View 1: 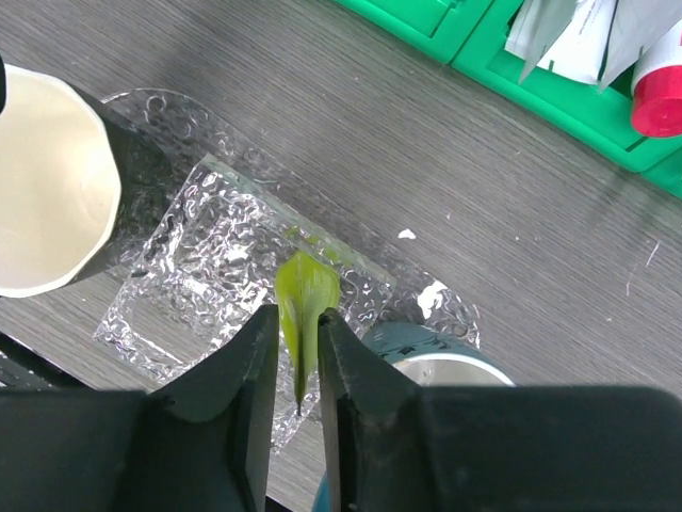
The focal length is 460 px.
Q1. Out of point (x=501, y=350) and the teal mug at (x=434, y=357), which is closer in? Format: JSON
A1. {"result": "teal mug at (x=434, y=357)"}

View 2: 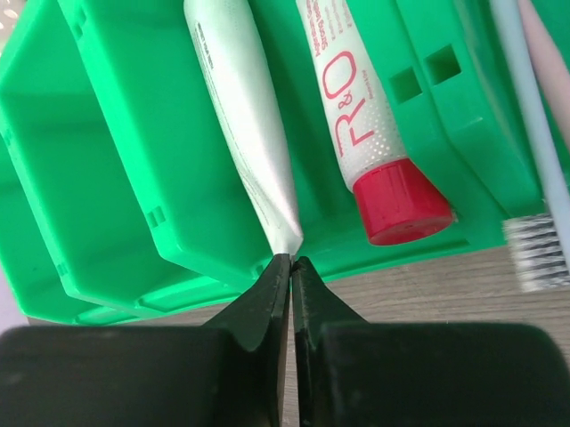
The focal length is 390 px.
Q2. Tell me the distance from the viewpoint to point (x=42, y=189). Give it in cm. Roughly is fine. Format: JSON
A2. {"result_cm": 24}

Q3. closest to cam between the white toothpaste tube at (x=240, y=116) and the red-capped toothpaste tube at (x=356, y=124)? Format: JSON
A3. {"result": "red-capped toothpaste tube"}

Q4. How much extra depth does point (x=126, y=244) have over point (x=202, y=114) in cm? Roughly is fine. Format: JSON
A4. {"result_cm": 8}

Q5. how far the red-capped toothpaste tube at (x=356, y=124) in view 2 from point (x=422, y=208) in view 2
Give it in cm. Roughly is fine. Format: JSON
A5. {"result_cm": 4}

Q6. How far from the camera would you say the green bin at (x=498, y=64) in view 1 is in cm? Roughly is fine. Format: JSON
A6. {"result_cm": 24}

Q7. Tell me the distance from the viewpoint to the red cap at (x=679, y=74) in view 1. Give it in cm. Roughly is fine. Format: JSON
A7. {"result_cm": 22}

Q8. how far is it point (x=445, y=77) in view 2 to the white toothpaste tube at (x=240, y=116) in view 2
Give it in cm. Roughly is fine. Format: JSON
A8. {"result_cm": 9}

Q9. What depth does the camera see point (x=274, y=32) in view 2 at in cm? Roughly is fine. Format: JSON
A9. {"result_cm": 19}

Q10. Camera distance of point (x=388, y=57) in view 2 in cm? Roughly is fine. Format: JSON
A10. {"result_cm": 10}

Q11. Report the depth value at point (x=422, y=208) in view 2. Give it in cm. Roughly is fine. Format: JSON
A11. {"result_cm": 11}

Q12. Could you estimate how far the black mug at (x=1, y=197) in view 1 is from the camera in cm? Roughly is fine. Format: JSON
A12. {"result_cm": 18}

